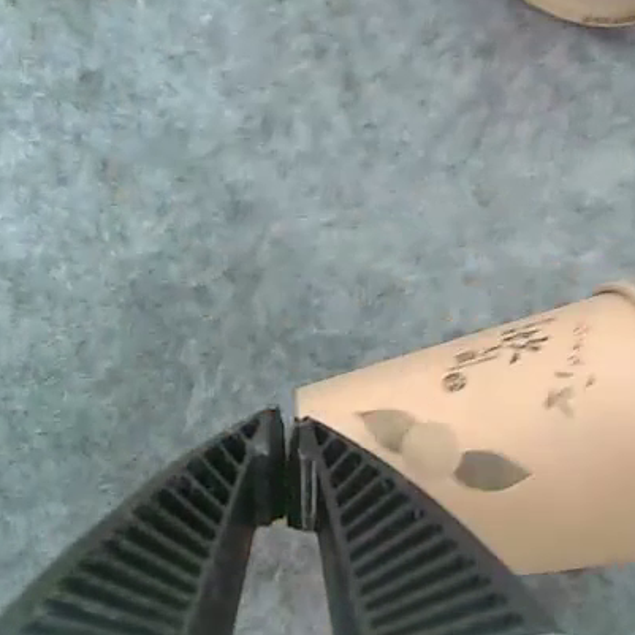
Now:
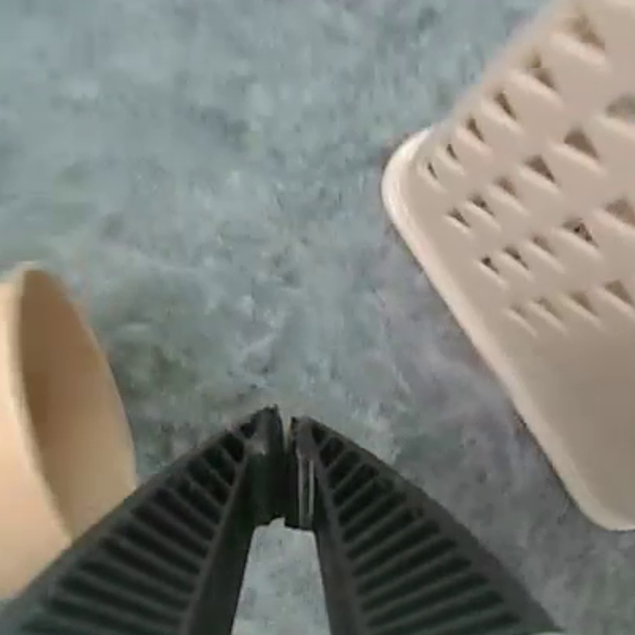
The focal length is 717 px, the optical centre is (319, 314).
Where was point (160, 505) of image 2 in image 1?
on the gripper
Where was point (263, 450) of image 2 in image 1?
on the gripper
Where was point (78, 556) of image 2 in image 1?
on the gripper
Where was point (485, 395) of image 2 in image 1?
out of view
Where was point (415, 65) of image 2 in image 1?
out of view
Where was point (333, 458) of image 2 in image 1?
on the gripper
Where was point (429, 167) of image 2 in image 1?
out of view
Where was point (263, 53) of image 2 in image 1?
out of view
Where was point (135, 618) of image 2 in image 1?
on the gripper
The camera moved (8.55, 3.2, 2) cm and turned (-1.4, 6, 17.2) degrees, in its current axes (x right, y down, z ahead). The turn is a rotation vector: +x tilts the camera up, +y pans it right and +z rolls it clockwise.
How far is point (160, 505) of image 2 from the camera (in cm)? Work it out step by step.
In image 1: it moves with the camera, so can't triangulate
Depth by eye ≈ 10.4 cm
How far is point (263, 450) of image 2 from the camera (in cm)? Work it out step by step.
In image 1: it moves with the camera, so can't triangulate
Depth by eye ≈ 11.9 cm
